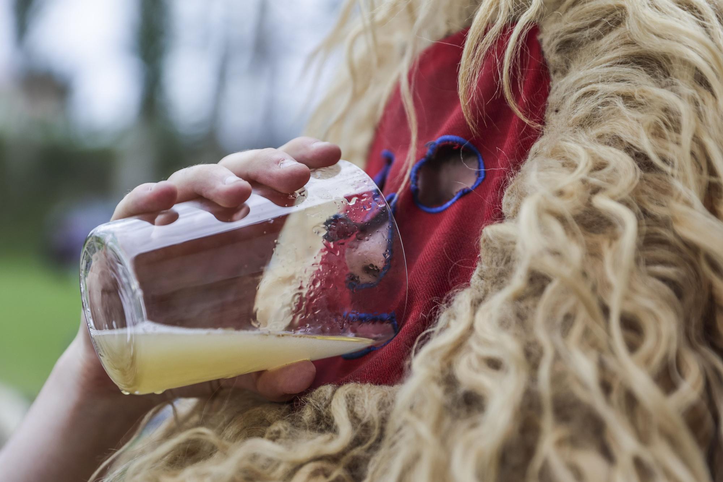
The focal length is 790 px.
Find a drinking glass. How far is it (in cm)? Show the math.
Pixel: (245, 282)
Endpoints: (86, 317), (401, 247)
Apparent span = √((401 - 86)² + (317 - 247)²) = 323 px
Real span ≈ 11.5 cm
Depth = focal length · real span / apparent span = 790 · 11.5 / 323 = 28.1 cm
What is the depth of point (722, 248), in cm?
25.3
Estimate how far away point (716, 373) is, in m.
0.249
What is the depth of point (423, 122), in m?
0.357
